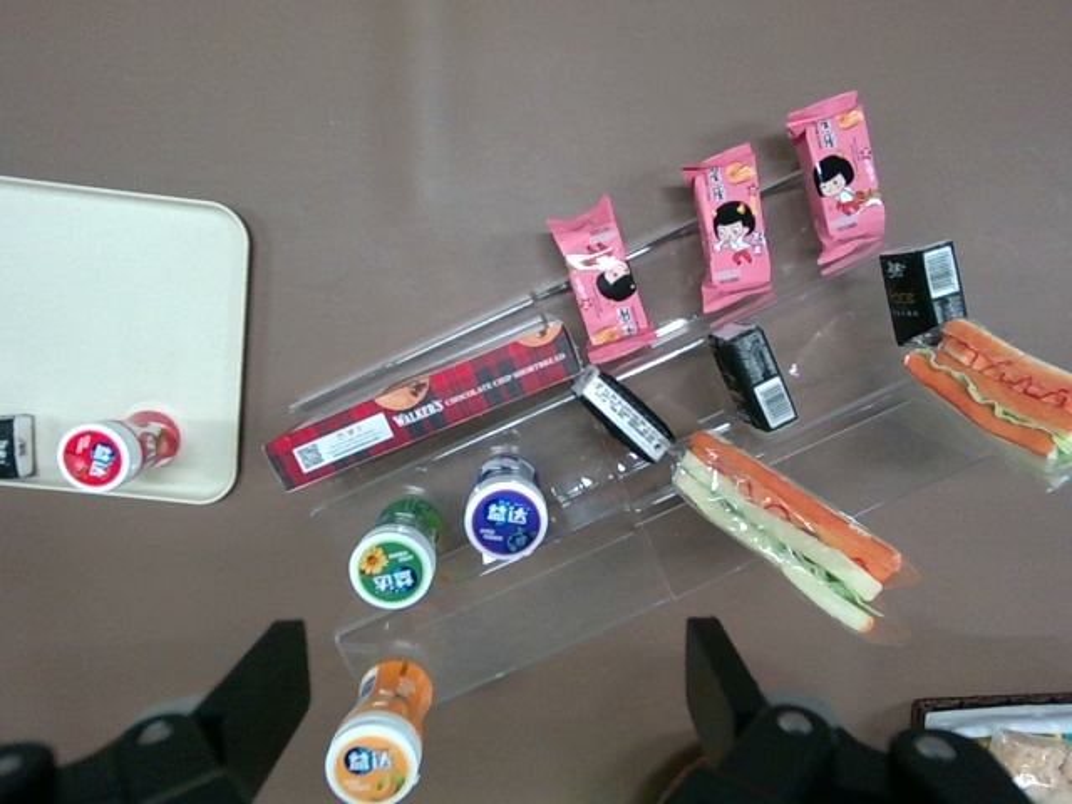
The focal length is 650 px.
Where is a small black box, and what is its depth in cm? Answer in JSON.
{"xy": [746, 360], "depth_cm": 43.9}
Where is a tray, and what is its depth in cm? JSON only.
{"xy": [124, 283], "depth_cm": 55.5}
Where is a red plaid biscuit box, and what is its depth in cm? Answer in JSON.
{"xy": [538, 360], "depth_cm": 46.6}
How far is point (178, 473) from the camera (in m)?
0.577
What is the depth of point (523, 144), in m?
0.552
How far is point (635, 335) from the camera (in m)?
0.519
